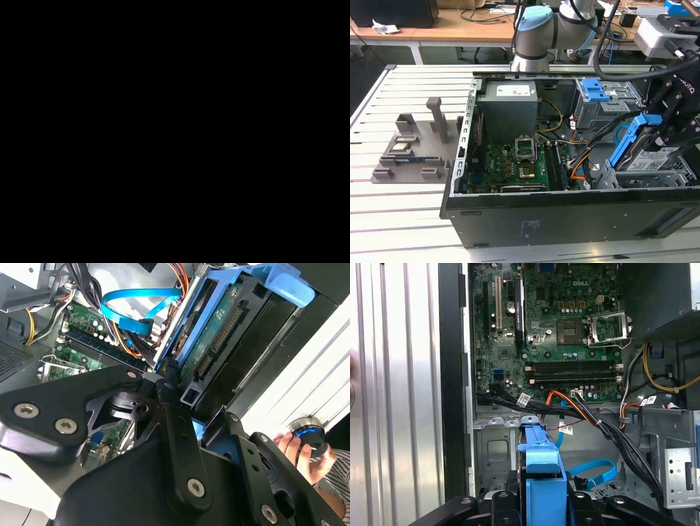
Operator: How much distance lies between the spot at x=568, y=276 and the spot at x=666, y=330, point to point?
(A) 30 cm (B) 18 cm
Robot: (B) 18 cm
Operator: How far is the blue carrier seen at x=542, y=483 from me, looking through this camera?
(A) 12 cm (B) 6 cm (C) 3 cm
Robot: (A) 12 cm
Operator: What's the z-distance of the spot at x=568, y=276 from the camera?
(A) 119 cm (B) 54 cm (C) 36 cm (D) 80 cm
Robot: (C) 36 cm
